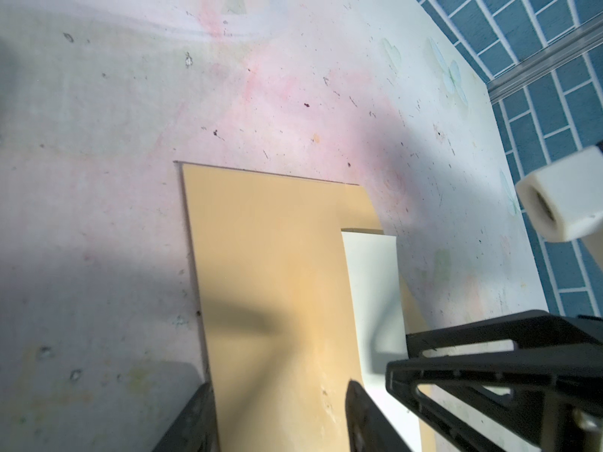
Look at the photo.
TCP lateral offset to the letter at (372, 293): Right 0.061 m
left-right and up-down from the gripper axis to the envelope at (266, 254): Left 0.004 m / up 0.028 m
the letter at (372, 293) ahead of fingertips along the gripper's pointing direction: 0.069 m
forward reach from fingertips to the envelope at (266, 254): 0.050 m
